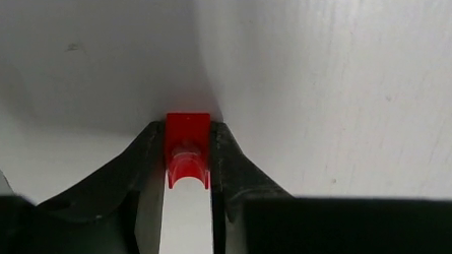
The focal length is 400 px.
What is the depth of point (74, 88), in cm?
13.7
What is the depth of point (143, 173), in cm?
9.5
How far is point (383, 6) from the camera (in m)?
0.12
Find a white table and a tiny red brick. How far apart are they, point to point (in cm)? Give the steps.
White table: pixel (342, 42), depth ≈ 12.9 cm
Tiny red brick: pixel (186, 131), depth ≈ 13.7 cm
Offset in the image plane ≈ 5.9 cm
Depth offset = 13.7 - 12.9 = 0.8 cm
Total distance = sqrt(offset in the image plane^2 + depth offset^2) = sqrt(5.9^2 + 0.8^2) = 6.0 cm
